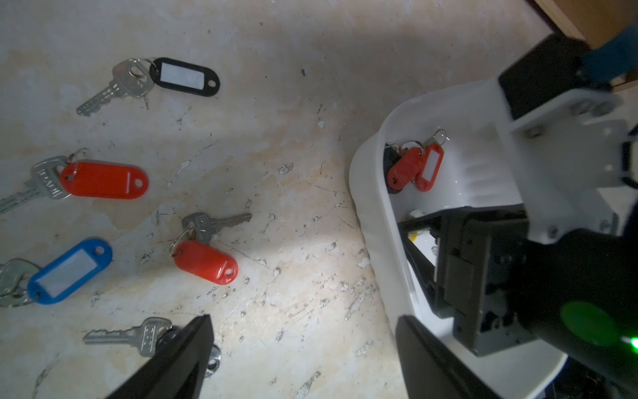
Swinging the camera left or right: which one points it more away from the black-tagged key seen at (x=176, y=75)?
A) left
B) right
B
When handing tools across in bottom-to-top image order, which of the black-tagged key seen at (x=176, y=75) or the blue key tag seen at (x=65, y=275) passes over last?
A) the blue key tag
B) the black-tagged key
B
Moving sideways, through which edge could the black-tagged key seen at (x=176, y=75) leave the frame only after the longer trip: left or right?
A) right
B) left
A
If the photo is revealed on screen with an upward wipe, which of the black-tagged key seen at (x=176, y=75) or the blue key tag seen at (x=65, y=275) shows up first?
A) the black-tagged key
B) the blue key tag
B
